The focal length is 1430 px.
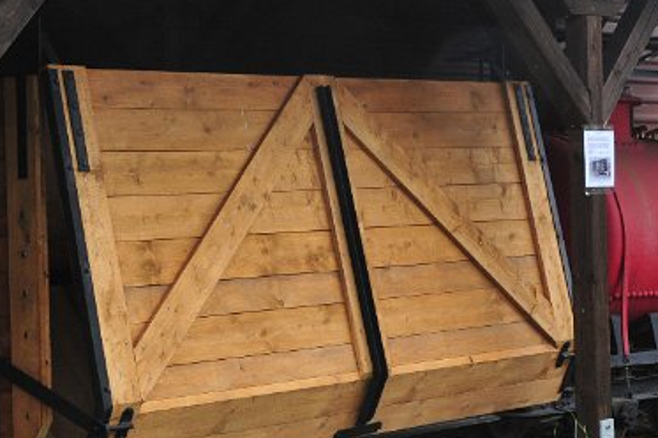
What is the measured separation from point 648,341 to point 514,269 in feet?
10.5

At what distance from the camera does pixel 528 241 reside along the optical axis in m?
10.1

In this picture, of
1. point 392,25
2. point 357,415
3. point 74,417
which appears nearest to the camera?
point 74,417

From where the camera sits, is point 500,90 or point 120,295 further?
point 500,90

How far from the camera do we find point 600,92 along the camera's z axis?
9224 millimetres

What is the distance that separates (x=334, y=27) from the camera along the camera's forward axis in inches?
483

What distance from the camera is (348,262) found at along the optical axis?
8.80 metres

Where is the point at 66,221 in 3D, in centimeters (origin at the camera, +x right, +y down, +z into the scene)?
(-139, 1, 747)

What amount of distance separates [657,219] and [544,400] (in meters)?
2.74

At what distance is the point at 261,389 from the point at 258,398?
0.19 ft

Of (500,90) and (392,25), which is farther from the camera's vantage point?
(392,25)

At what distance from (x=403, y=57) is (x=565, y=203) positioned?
82.6 inches

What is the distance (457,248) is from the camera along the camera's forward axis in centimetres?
956

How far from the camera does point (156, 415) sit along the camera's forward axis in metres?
7.63

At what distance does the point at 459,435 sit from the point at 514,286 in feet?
10.2

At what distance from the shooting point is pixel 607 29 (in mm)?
17758

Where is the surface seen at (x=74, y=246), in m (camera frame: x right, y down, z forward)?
(-1.33, 0.14, 7.44)

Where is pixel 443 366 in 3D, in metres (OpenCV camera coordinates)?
(0.73, 0.94, 9.16)

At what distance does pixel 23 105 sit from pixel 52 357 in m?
1.39

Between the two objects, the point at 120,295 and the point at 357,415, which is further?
the point at 357,415

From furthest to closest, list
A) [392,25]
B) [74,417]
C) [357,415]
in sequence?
[392,25] → [357,415] → [74,417]

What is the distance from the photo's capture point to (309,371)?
844 cm

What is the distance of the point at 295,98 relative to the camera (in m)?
8.71
